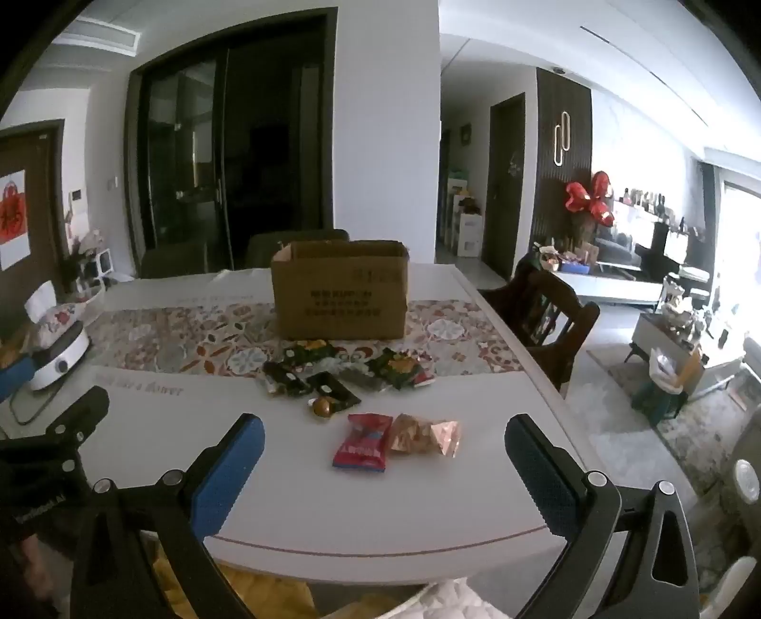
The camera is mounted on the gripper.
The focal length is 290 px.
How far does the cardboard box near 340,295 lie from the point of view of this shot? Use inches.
18.9
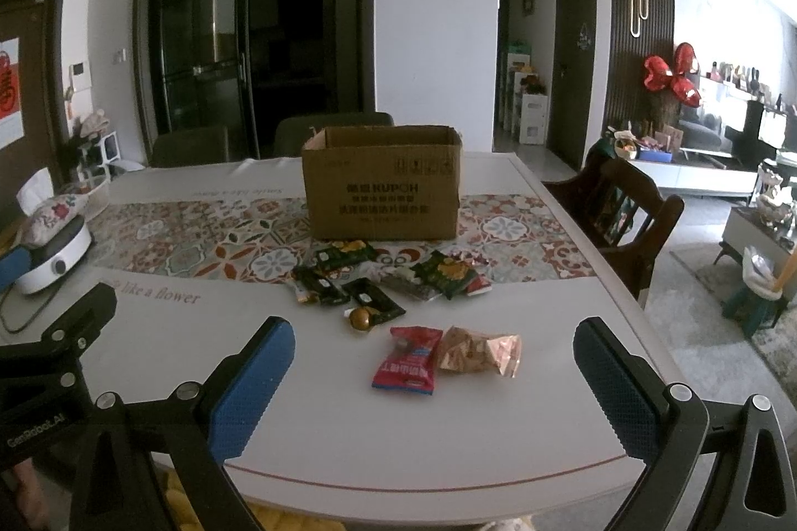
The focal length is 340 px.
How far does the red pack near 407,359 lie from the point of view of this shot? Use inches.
11.8
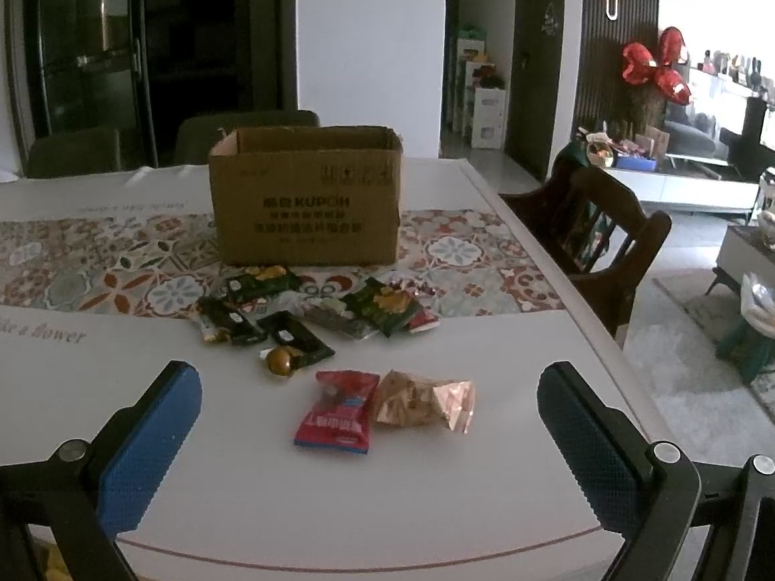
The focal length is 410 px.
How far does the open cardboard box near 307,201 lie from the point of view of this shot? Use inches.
18.8
